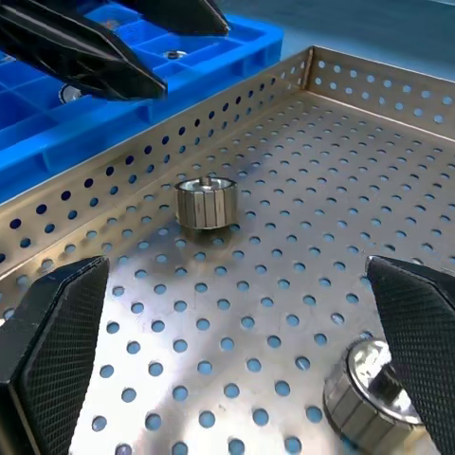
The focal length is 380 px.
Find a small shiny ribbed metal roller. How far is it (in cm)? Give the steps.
Pixel: (208, 199)
Edge pixels: (177, 202), (236, 202)
Size in pixels = 236 - 177 = 59 px
Actual size ≈ 3.2 cm
Distance from the camera = focal length · actual size / size in pixels = 380 · 3.2 / 59 = 20.6 cm
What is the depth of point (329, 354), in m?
0.163
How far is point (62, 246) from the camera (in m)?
0.215
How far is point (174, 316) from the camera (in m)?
0.179
